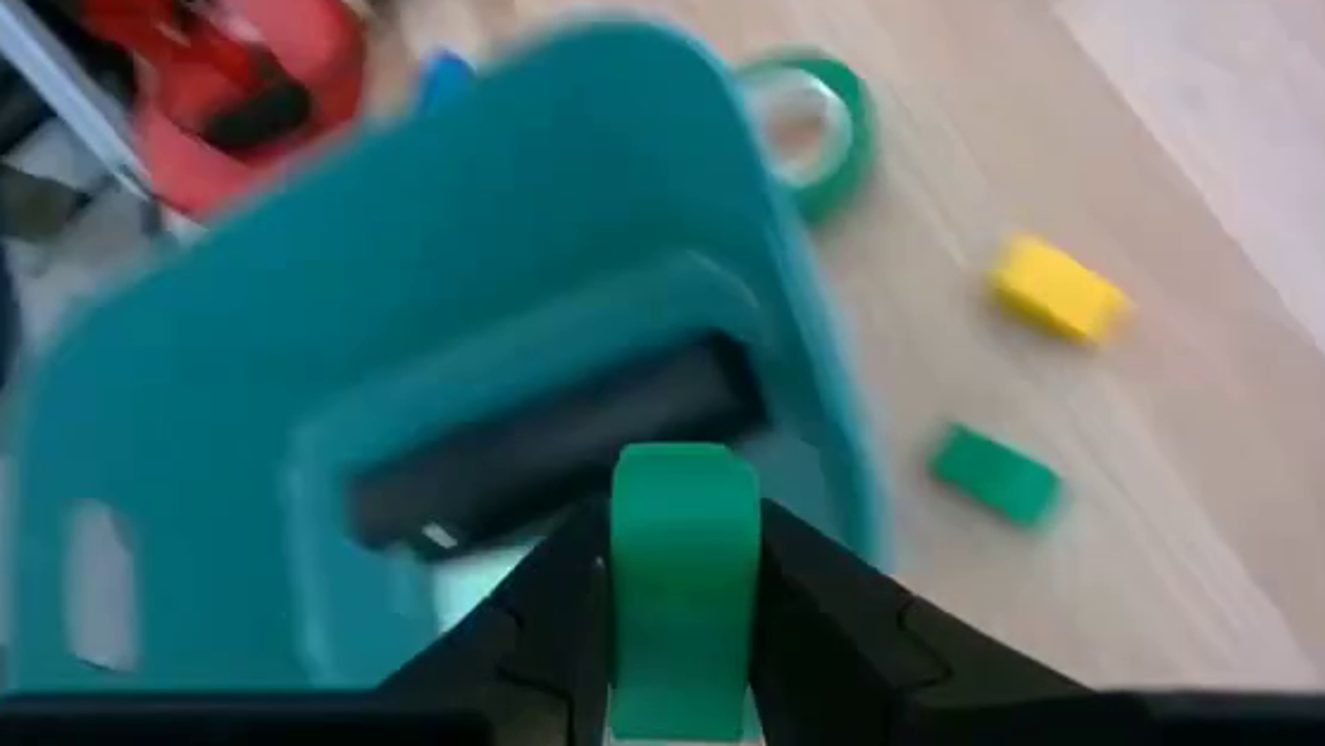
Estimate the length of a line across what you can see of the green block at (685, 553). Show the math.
Real size ≈ 3.7 cm
Edge pixels: (683, 740), (687, 444)
Size in pixels = √((687 − 683)² + (740 − 444)²) = 296 px
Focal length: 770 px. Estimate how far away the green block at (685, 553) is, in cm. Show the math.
Distance = focal length × real size / size in pixels = 770 × 3.7 / 296 = 9.6 cm
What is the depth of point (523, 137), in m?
0.240
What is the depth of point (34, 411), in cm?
28.1
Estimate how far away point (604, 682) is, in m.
0.080
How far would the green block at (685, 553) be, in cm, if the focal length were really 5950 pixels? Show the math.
Distance = focal length × real size / size in pixels = 5950 × 3.7 / 296 = 74.4 cm
